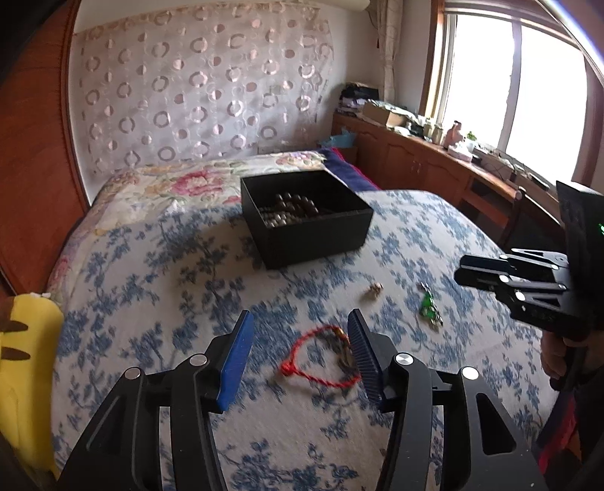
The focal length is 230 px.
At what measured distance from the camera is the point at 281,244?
226 mm

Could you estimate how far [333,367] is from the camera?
17.1cm

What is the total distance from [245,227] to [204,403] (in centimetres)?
25.9

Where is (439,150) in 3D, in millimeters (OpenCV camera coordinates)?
(883, -687, 1188)

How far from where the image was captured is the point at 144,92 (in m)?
1.177

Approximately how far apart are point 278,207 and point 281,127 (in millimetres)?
1953

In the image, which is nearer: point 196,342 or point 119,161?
point 196,342

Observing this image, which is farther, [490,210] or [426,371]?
[490,210]

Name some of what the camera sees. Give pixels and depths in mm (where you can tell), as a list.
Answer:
- red cord bracelet [320,357]
- blue-flowered cloth [151,271]: 226 mm
- black open box [306,220]: 220 mm
- floral bed [169,181]: 1035 mm
- yellow plush [27,362]
- green trinket [428,308]: 219 mm

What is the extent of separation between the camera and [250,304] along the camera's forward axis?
0.211 m

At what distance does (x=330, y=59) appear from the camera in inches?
61.58

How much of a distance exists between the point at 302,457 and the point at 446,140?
181.2cm

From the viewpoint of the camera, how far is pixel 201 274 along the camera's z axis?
23.2cm

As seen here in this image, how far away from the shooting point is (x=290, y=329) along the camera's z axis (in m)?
0.195

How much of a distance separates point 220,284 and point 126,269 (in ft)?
0.428

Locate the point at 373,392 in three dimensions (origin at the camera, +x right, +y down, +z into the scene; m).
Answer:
(0.025, 0.048, 0.069)

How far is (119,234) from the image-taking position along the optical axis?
0.268 metres
